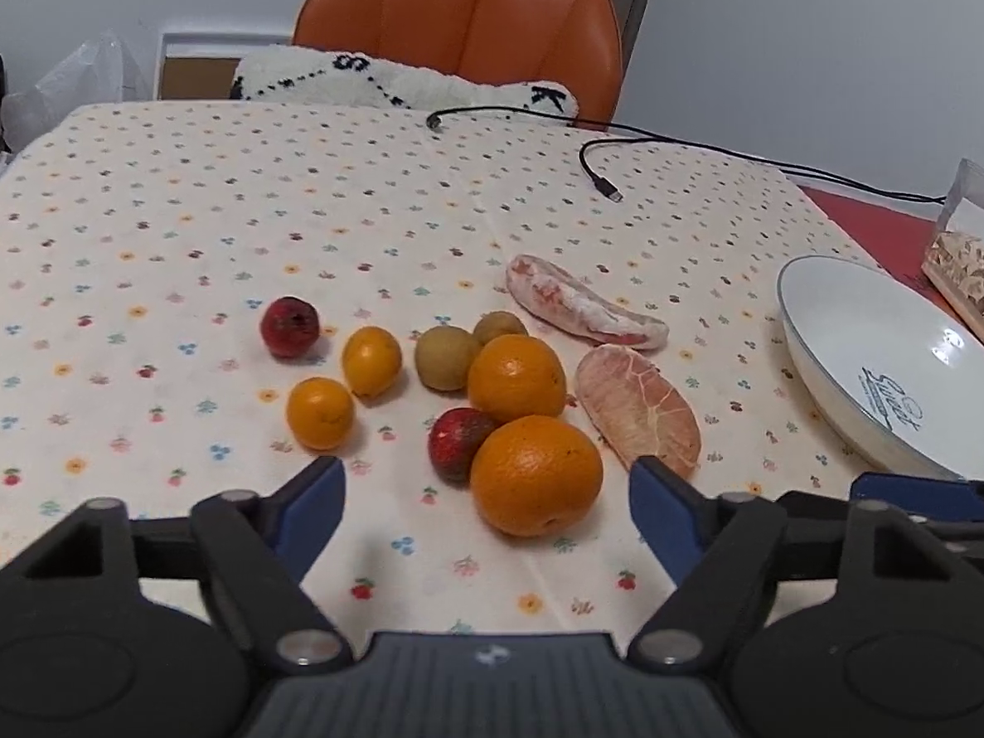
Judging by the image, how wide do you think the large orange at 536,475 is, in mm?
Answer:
The width across the large orange at 536,475 works out to 41 millimetres.
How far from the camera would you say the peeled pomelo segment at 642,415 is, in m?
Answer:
Relative to the camera, the peeled pomelo segment at 642,415 sits at a depth of 0.243 metres.
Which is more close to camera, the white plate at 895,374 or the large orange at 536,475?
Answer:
Depth-wise, of the white plate at 895,374 and the large orange at 536,475, the nearer is the large orange.
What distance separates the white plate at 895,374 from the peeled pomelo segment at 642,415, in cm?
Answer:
The actual distance between the white plate at 895,374 and the peeled pomelo segment at 642,415 is close to 21.8 centimetres.
